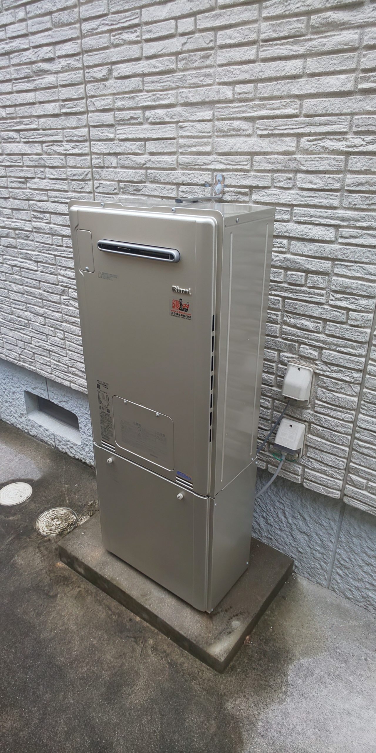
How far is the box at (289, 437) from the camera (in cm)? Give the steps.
Opposite edges: (292, 419), (285, 453)
Actual size: about 11.0 cm
Size in the image = sqrt((292 - 285)^2 + (453 - 419)^2) = 35 px
Focal length: about 390 px
Distance = focal length * actual size / size in the image = 390 * 11.0 / 35 = 122.6 cm
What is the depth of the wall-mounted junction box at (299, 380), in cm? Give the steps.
Opposite edges: (302, 365), (293, 399)
Actual size: about 10.7 cm
Size in the image = sqrt((302 - 293)^2 + (399 - 365)^2) = 35 px
Distance = focal length * actual size / size in the image = 390 * 10.7 / 35 = 119.2 cm
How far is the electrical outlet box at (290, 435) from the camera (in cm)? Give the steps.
Opposite edges: (293, 420), (285, 453)
Actual size: about 11.0 cm
Size in the image = sqrt((293 - 285)^2 + (453 - 420)^2) = 34 px
Distance = focal length * actual size / size in the image = 390 * 11.0 / 34 = 126.2 cm
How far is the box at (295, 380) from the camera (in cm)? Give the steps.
Opposite edges: (302, 365), (294, 399)
Actual size: about 10.7 cm
Size in the image = sqrt((302 - 294)^2 + (399 - 365)^2) = 35 px
Distance = focal length * actual size / size in the image = 390 * 10.7 / 35 = 119.2 cm
